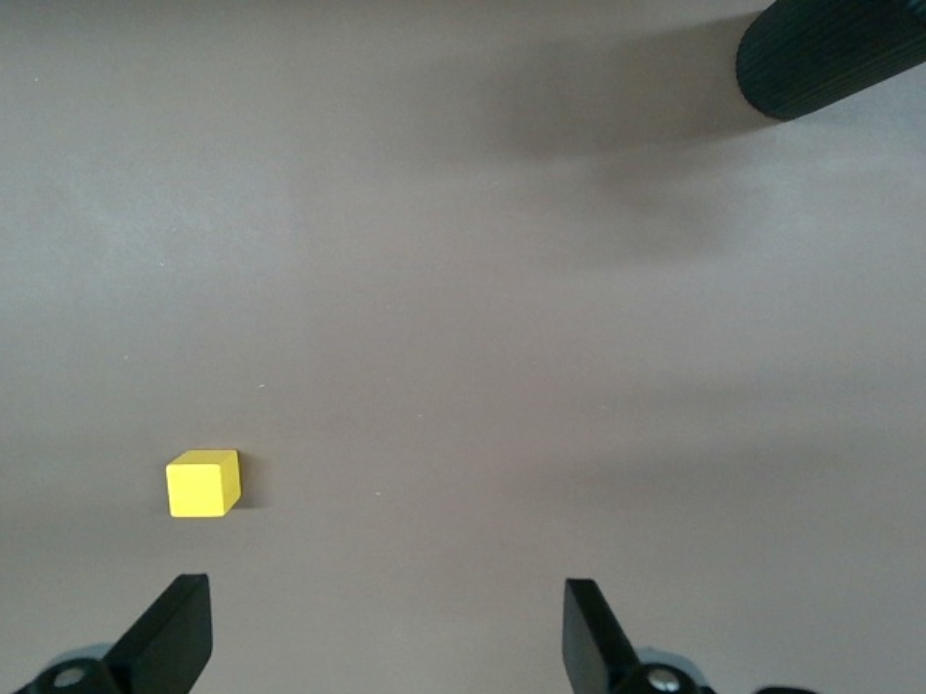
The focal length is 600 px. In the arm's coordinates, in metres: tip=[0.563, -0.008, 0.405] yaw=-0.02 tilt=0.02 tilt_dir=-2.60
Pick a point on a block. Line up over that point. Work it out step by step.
Block: at (202, 477)
Where the gripper would land: (425, 383)
Gap right in the picture: about -0.197 m
Gap up in the picture: about -0.075 m
Picture right, in the arm's axes = (cos(yaw), sin(yaw)) = (cos(-0.02), sin(-0.02)) = (1.000, -0.020)
Picture up, in the arm's axes = (-sin(yaw), cos(yaw)) = (0.020, 1.000)
Move = gap right * picture right + gap up * picture up = -0.197 * (1.000, -0.020) + (-0.075) * (0.020, 1.000) = (-0.199, -0.071) m
New position = tip + move = (0.563, -0.008) + (-0.199, -0.071) = (0.364, -0.079) m
Distance to move = sqrt((-0.199)^2 + (-0.071)^2) = 0.211 m
Lined up before the move (within 0.02 m)? 0.211 >= 0.02, so no
